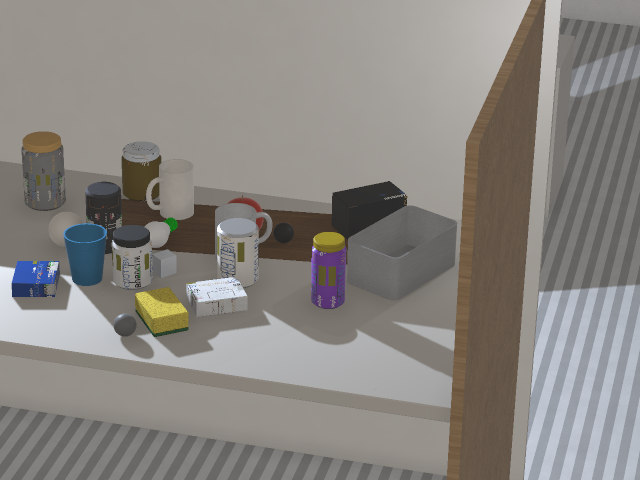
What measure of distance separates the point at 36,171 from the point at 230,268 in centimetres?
49.1

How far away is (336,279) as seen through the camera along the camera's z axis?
3280 mm

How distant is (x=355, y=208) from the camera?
3.517m

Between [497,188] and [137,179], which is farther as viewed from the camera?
[137,179]

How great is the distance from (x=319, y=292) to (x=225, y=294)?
0.166m

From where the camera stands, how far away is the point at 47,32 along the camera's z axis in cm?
398.7

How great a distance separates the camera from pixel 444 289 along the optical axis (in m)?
3.383

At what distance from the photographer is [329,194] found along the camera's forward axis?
3.989 metres

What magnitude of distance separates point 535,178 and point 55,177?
0.988 m

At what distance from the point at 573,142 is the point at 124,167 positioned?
2.538 meters

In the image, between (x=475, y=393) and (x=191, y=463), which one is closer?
(x=475, y=393)

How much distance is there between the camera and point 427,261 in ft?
11.085

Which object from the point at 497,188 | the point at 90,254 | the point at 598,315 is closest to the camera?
the point at 497,188

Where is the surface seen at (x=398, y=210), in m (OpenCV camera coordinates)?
(0.146, -0.055, 3.471)

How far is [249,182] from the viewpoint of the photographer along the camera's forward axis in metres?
4.025

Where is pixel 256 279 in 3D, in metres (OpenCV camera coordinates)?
(-0.115, 0.072, 3.384)

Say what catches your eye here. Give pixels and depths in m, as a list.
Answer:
- can (238, 250): 3.332 m
- ball (125, 325): 3.189 m

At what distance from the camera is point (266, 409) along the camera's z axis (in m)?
4.278
